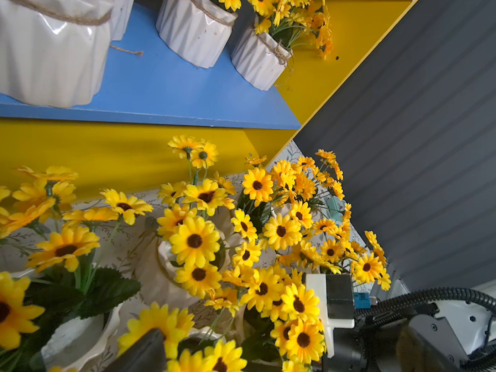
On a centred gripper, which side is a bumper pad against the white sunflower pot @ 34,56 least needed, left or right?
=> Right
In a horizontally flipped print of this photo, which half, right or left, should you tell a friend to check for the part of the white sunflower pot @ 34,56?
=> Right
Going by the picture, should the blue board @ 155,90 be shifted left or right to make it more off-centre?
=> Left
